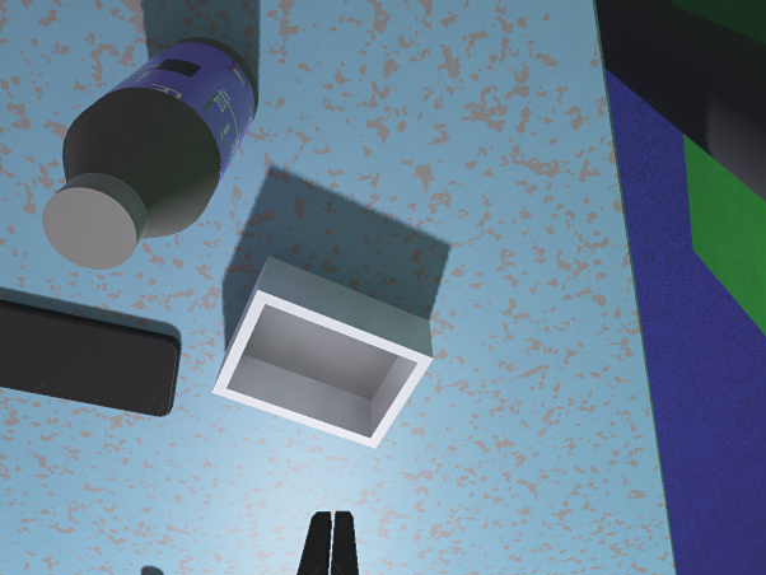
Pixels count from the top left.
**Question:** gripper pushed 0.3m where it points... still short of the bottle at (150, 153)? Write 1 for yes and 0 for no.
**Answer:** 0

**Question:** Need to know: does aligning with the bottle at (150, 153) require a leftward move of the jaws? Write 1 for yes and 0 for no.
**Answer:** 1

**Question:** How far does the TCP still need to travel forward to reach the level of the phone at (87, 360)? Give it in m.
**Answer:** 0.271m.

